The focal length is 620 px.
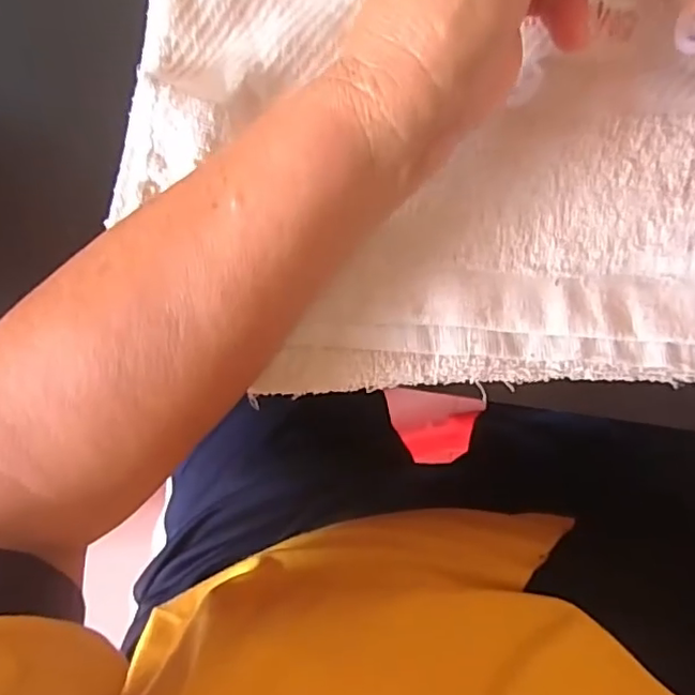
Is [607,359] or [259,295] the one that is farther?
[607,359]

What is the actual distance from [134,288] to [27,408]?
5.2cm

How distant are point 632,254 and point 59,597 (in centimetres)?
26.5

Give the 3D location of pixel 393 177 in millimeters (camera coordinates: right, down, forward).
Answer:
(15, -57, 202)

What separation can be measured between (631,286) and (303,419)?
0.826ft

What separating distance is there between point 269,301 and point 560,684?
0.16 metres

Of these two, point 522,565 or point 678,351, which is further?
point 522,565

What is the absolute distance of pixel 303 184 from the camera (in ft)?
0.62

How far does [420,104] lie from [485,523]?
21.6 cm

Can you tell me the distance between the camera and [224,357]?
20.8 cm

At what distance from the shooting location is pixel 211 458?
44.5cm

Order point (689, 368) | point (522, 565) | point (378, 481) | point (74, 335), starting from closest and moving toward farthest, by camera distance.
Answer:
1. point (74, 335)
2. point (689, 368)
3. point (522, 565)
4. point (378, 481)

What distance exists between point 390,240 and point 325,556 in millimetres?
152

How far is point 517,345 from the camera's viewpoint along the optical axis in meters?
0.25

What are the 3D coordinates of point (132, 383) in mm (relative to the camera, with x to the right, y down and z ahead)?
(-70, 12, 200)

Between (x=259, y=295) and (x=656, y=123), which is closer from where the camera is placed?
(x=259, y=295)

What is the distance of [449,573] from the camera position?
277mm

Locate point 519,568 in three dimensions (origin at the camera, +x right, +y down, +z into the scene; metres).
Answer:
(0.077, 0.098, 0.285)

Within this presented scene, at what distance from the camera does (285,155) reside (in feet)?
0.61

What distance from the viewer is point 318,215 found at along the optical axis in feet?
0.64

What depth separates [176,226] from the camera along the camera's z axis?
19.7 cm

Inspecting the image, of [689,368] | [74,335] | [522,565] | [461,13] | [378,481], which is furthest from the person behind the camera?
[378,481]

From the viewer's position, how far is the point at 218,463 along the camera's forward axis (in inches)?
17.36
